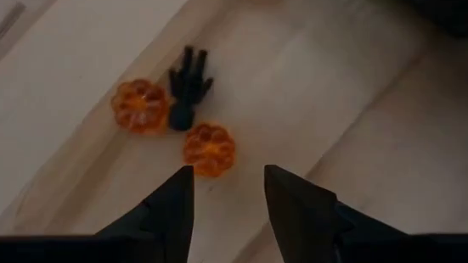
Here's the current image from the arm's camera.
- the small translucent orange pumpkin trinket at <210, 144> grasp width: 22 millimetres
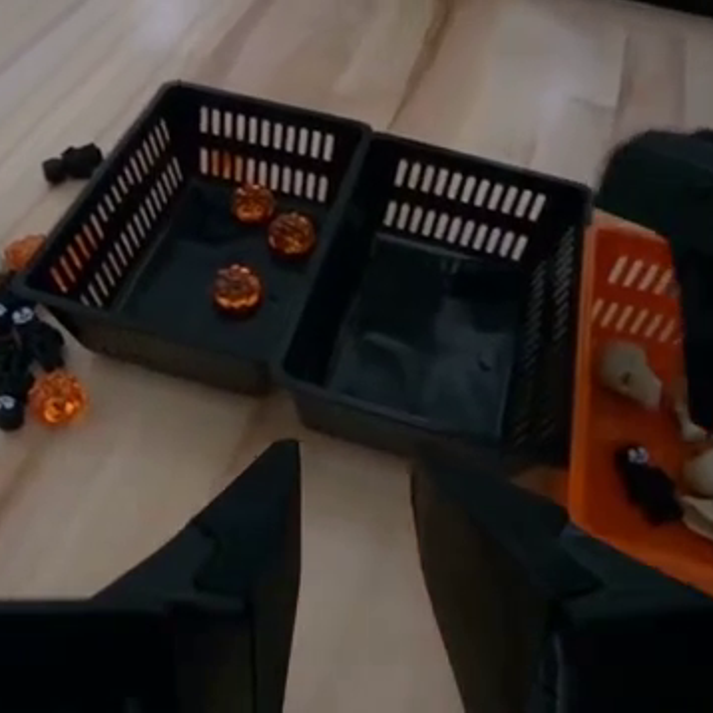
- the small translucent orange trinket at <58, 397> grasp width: 23 millimetres
